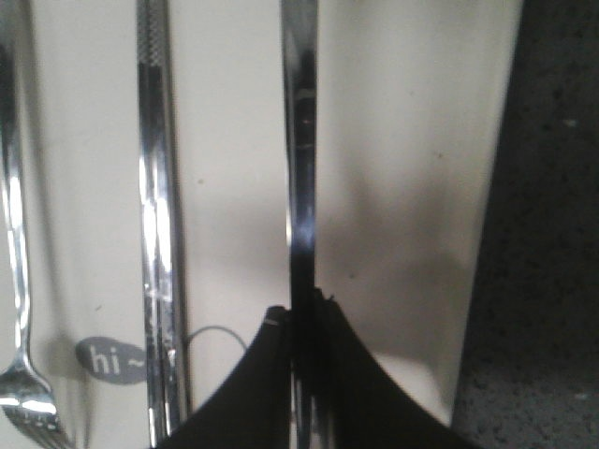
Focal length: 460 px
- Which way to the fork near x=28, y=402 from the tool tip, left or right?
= left
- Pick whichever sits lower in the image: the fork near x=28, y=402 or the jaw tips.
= the fork near x=28, y=402
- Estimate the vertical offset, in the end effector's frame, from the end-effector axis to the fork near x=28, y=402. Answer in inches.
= down by 1.8
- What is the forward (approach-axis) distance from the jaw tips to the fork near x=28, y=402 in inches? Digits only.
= 1.1
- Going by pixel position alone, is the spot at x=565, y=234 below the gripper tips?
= no
